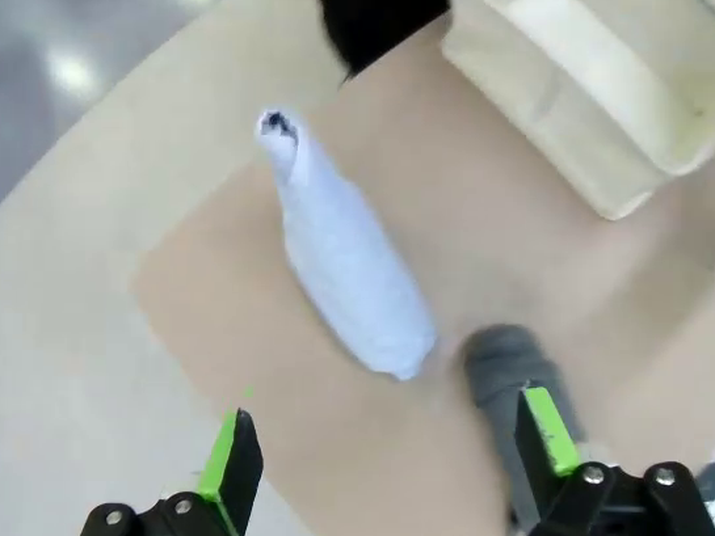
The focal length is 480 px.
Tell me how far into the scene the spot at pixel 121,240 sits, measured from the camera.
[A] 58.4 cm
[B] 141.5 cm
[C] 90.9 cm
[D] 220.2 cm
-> B
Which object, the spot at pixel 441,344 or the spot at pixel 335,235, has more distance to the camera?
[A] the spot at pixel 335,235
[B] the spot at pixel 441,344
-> B
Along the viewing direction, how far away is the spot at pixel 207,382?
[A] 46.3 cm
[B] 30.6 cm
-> A
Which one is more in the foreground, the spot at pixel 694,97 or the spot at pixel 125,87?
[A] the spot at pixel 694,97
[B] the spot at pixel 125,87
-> A
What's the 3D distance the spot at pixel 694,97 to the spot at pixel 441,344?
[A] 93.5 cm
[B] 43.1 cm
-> B
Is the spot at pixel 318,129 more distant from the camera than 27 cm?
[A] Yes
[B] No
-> A
